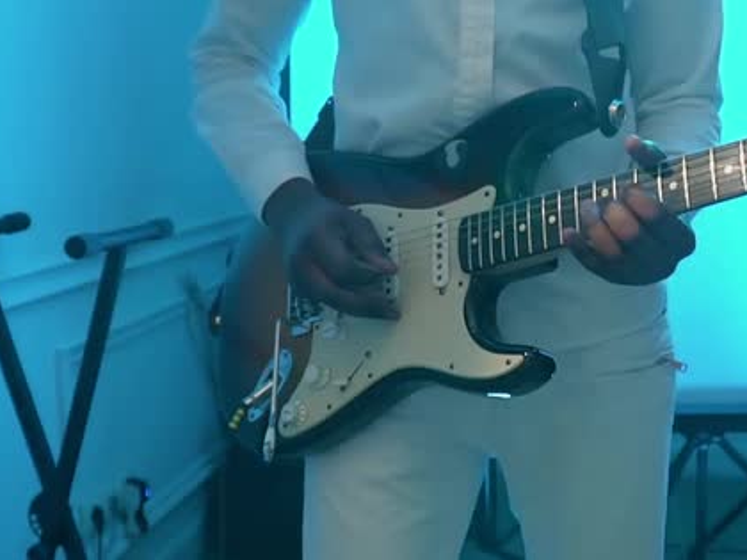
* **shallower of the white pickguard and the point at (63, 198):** the white pickguard
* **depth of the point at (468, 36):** 152 cm
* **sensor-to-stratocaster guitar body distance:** 159 cm
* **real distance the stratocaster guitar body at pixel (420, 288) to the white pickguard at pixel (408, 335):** 4 cm
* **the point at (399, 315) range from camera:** 160 cm
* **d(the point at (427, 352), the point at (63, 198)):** 89 cm
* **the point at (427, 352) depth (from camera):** 156 cm
